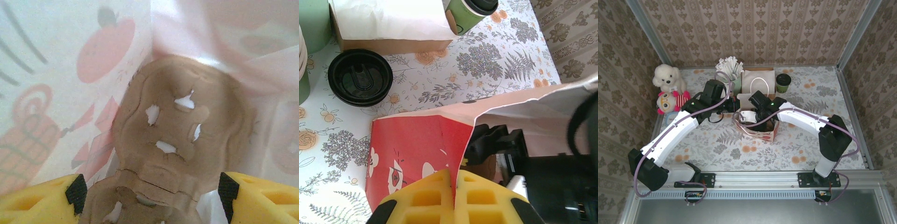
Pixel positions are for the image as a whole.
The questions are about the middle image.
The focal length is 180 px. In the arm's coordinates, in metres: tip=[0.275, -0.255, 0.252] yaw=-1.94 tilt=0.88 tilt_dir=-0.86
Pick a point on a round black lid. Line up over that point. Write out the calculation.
Round black lid: pixel (360, 77)
Spot straight below the gripper: (380, 172)
Gap right in the image ≈ -0.049 m
Gap up in the image ≈ 0.145 m
Image right, in the arm's axes = (cos(yaw), sin(yaw)) = (cos(-1.94), sin(-1.94)) = (-0.361, -0.933)
Image up, in the arm's axes = (-sin(yaw), cos(yaw)) = (0.933, -0.361)
Move = gap right * image right + gap up * image up = -0.049 * (-0.361, -0.933) + 0.145 * (0.933, -0.361) = (0.153, -0.007) m
New position = tip + move = (0.275, -0.255) + (0.153, -0.007) = (0.428, -0.262) m
Length of the move = sqrt(0.153^2 + (-0.007)^2) = 0.153 m
Lined up before moving (within 0.02 m)? 0.153 >= 0.02, so no
